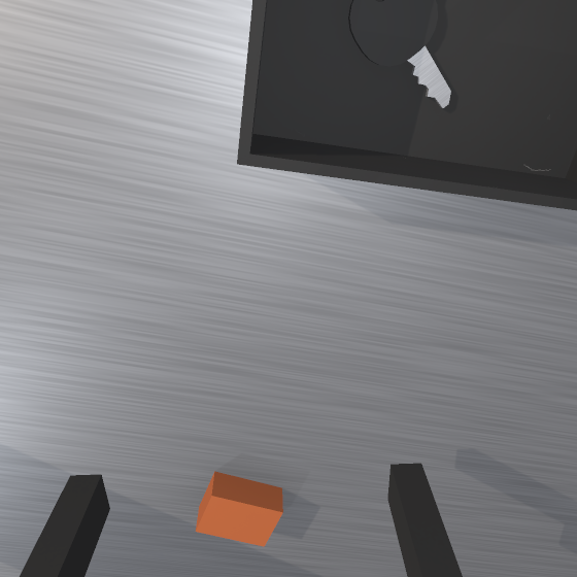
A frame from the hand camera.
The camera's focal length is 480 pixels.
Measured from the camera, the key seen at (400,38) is 15 centimetres away.
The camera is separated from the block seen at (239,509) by 23 centimetres.
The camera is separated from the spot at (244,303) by 19 centimetres.
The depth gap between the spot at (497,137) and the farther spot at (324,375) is 5 centimetres.
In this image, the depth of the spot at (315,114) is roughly 16 centimetres.
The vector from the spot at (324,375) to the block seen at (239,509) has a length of 8 centimetres.
